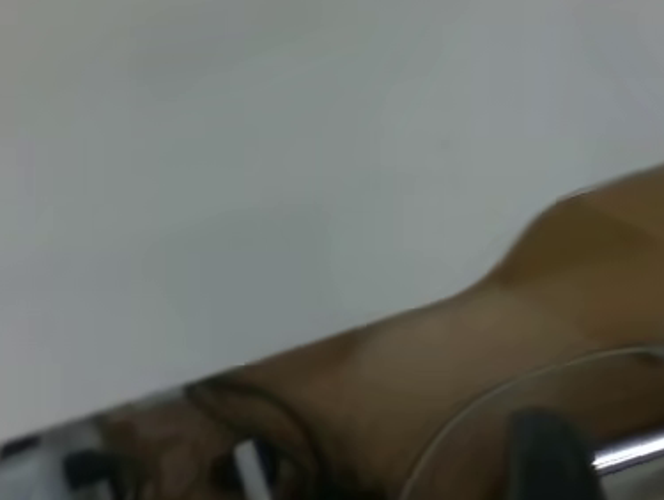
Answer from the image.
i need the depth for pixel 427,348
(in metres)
1.303
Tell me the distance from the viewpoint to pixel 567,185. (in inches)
16.9
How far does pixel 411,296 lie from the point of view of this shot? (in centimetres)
42.7
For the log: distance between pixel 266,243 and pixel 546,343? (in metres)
0.918
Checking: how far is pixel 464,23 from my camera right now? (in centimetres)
43.8
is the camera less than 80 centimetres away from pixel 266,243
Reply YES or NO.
YES
